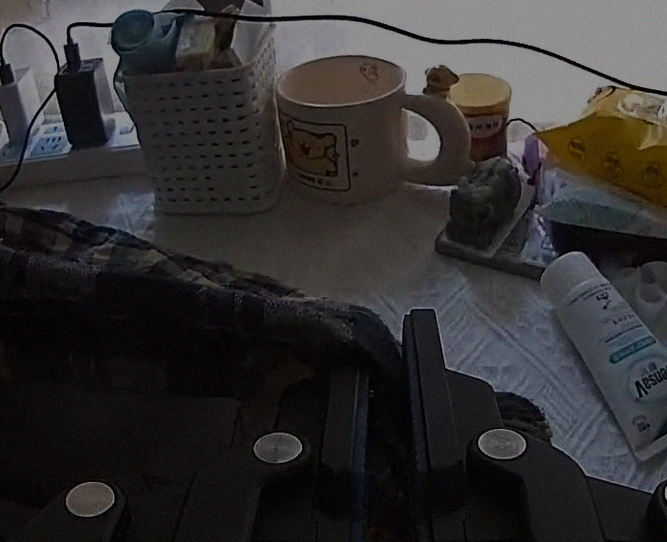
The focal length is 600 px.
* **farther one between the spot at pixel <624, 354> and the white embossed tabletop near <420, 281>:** white embossed tabletop near <420, 281>
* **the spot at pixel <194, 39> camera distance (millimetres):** 364
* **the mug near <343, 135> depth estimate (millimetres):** 397
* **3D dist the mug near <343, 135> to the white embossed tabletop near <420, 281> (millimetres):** 113
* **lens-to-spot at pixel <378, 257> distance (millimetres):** 387
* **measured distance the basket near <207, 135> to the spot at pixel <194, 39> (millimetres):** 67
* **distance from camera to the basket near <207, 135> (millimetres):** 396
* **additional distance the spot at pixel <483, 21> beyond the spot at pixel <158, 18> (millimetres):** 1267
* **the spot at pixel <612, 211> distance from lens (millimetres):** 333
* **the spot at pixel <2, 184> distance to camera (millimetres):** 482
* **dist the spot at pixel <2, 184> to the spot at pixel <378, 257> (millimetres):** 352
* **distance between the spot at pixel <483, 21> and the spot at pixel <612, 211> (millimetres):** 1493
